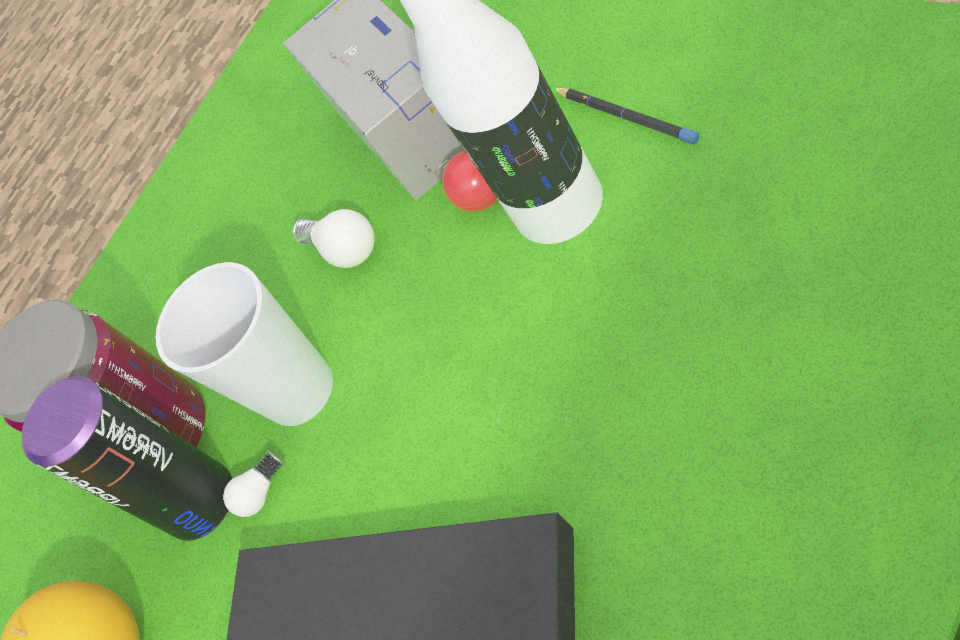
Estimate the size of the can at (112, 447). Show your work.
Real size ≈ 13.4 cm
Opposite edges: (32, 405), (226, 507)
Size in pixels = √((226 − 32)² + (507 − 405)²) = 219 px
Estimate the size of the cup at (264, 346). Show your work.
Real size ≈ 11.3 cm
Opposite edges: (170, 297), (332, 382)
Size in pixels = √((332 − 170)² + (382 − 297)²) = 183 px
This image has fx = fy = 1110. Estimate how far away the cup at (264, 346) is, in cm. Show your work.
Distance = focal length × real size / size in pixels = 1110 × 11.3 / 183 = 68.5 cm
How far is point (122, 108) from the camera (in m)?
2.116
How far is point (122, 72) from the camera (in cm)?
217.4
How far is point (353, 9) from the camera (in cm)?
76.3
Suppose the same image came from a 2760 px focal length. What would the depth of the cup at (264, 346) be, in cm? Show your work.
Distance = focal length × real size / size in pixels = 2760 × 11.3 / 183 = 170.4 cm
